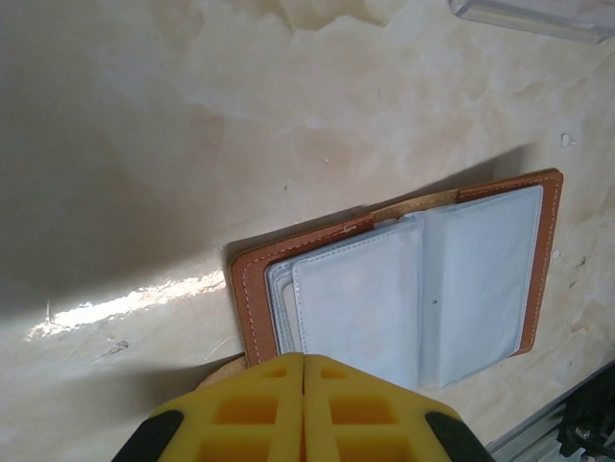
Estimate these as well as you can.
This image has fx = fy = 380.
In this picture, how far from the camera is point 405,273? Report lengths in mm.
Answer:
approximately 151mm
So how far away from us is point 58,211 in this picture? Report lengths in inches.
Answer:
approximately 3.8in
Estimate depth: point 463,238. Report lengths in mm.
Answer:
approximately 160mm
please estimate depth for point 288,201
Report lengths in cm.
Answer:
approximately 12.9cm
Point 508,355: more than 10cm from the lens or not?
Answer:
yes
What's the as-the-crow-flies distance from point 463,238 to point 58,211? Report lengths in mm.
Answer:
approximately 146mm
